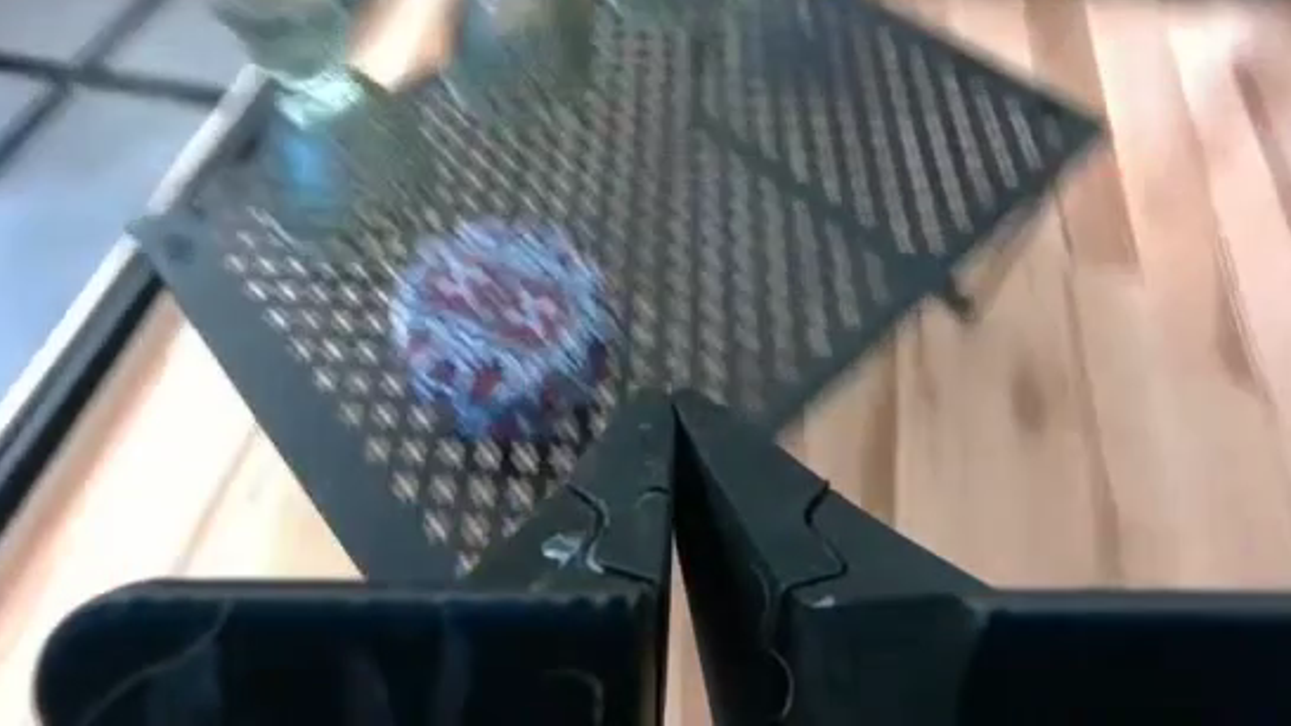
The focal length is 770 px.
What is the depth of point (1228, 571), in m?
0.349
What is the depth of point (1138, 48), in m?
0.579
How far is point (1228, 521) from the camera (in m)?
0.363
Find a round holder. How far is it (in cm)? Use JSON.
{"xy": [504, 325], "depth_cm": 20.8}
